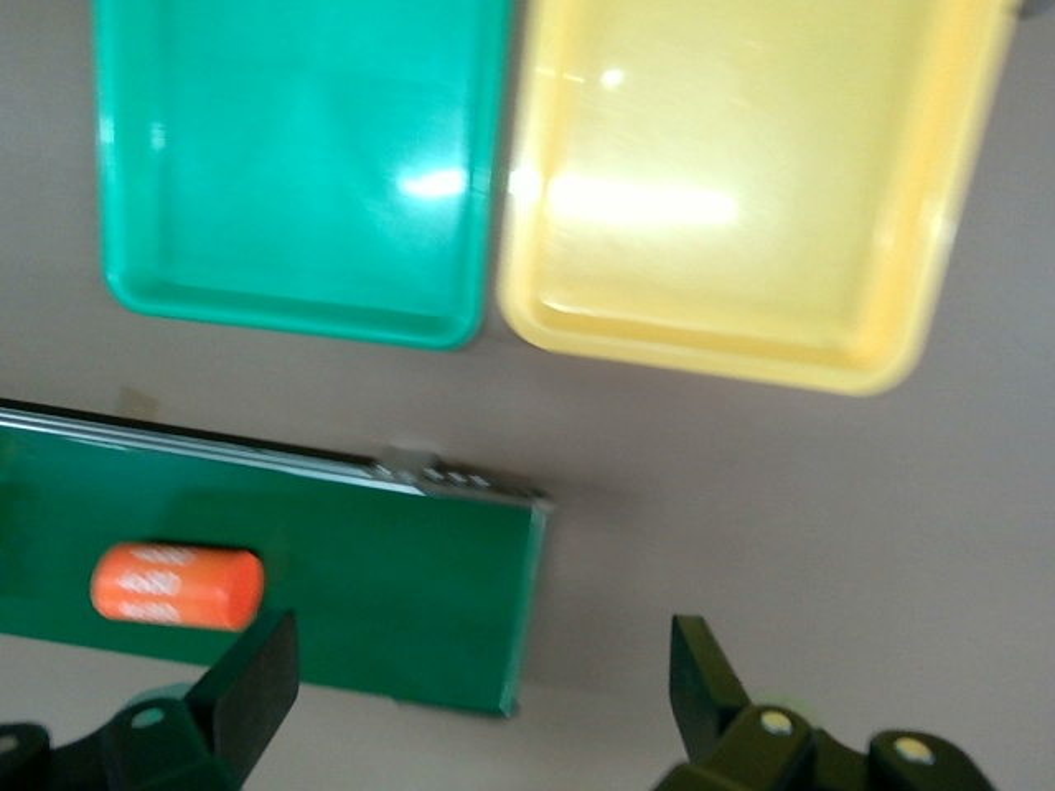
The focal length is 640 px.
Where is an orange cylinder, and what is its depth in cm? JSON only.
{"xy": [149, 584], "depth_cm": 38.7}
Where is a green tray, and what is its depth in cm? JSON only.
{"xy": [299, 149], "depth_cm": 41.9}
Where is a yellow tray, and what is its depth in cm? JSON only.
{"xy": [737, 182], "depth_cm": 40.7}
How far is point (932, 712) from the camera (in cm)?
47.5
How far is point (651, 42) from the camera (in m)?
0.391
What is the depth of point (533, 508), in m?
0.393
